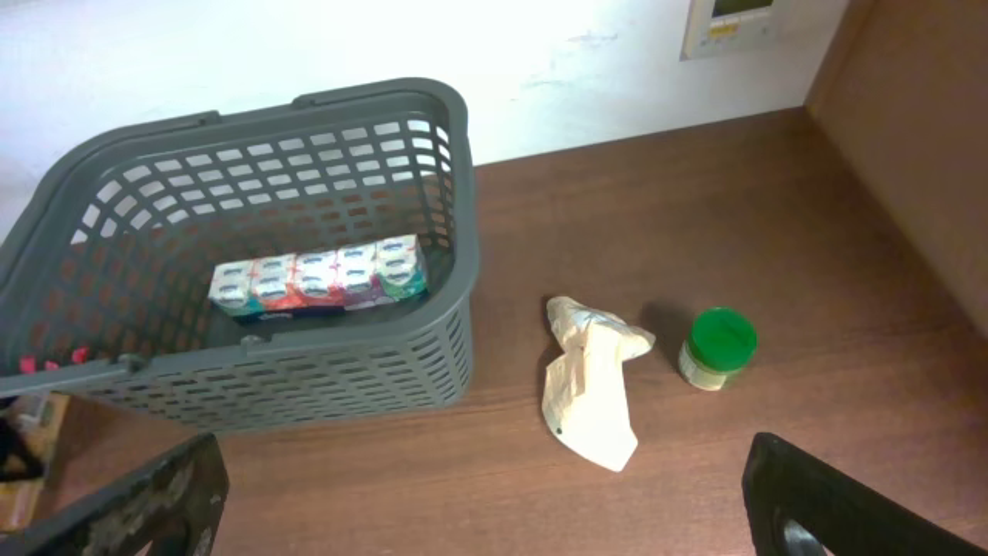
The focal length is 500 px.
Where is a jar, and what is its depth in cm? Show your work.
Position in the image: (721, 342)
Edges: (699, 386), (737, 311)
Size in the image = sqrt((737 - 699)^2 + (386 - 311)^2) = 84 px
Actual size: about 9.4 cm
Depth = focal length * actual size / size in the image = 500 * 9.4 / 84 = 56.0 cm
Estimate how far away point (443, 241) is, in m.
0.710
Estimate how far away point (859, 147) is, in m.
0.718
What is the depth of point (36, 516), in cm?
60.0
